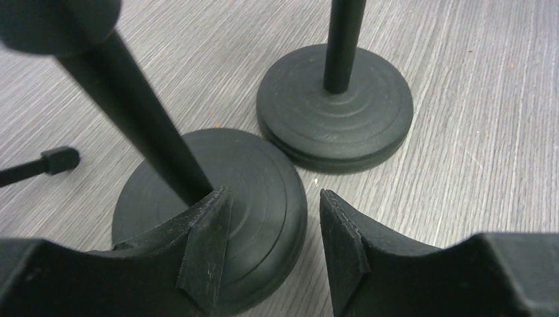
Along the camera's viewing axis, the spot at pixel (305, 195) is 17 cm out.
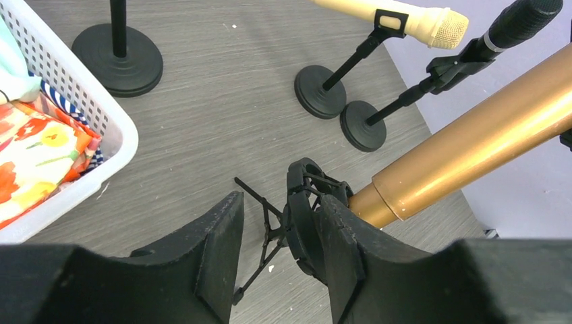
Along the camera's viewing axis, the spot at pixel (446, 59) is 40 cm out.
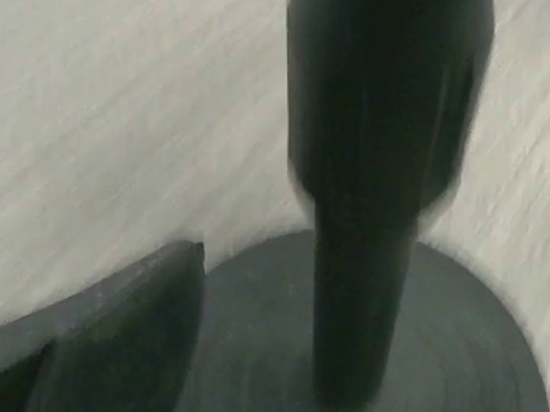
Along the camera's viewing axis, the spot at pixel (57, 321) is 10 cm out.
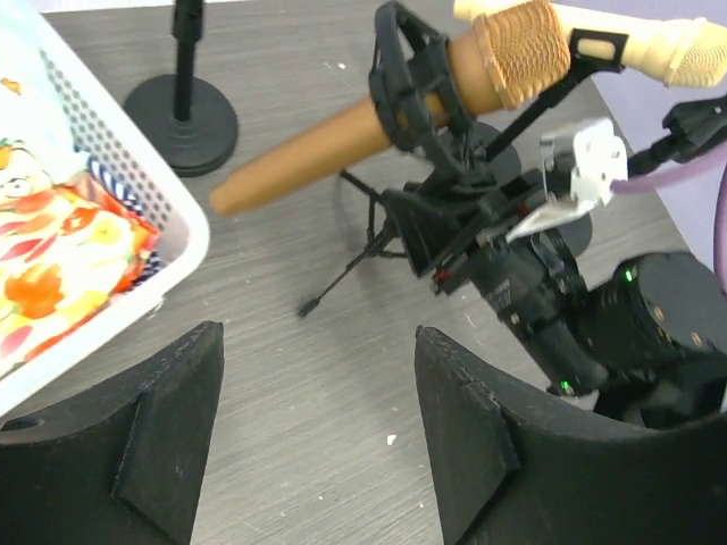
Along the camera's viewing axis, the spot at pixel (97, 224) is 34 cm out.
